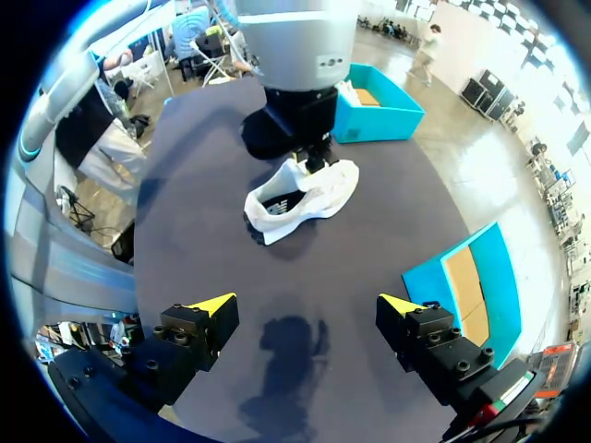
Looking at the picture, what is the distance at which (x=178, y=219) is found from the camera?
0.410m

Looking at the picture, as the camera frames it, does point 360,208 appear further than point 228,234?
Yes

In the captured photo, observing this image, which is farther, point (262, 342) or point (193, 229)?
point (193, 229)

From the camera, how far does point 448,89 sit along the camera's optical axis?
3113 millimetres

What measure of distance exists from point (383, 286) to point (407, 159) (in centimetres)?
42.7

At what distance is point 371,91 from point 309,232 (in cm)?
71.8

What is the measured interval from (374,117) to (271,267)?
48.1cm

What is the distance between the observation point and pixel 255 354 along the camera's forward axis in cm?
32.0

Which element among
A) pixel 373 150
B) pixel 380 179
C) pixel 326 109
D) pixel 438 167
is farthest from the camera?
pixel 438 167

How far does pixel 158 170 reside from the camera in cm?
45.8

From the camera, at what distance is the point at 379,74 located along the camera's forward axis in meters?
0.578

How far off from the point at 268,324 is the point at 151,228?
15.18 inches

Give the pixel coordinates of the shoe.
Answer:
[300,197]

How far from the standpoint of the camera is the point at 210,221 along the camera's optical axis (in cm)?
41.6

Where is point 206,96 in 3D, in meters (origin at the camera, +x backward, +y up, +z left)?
(-0.621, 0.572, 0.447)

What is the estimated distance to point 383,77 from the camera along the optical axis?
0.568 m

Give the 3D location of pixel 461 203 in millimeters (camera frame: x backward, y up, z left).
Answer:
(-1569, 246, -1603)

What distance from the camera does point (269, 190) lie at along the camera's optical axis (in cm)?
38.2
